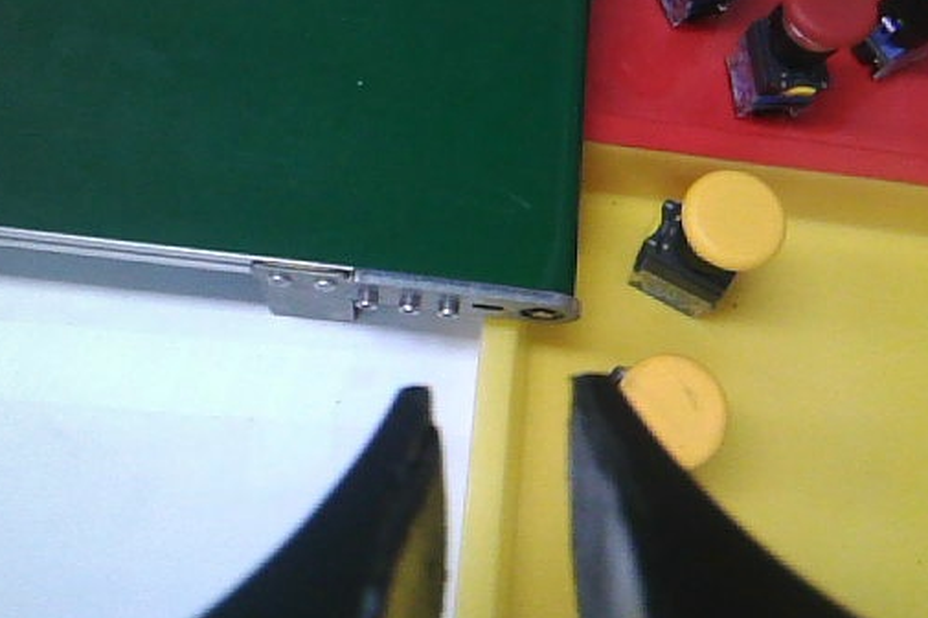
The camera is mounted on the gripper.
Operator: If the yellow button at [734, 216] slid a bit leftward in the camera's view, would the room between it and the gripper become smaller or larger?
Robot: smaller
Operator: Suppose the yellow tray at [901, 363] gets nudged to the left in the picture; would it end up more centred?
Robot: yes
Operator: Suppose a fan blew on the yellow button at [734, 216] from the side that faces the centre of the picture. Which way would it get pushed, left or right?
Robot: right
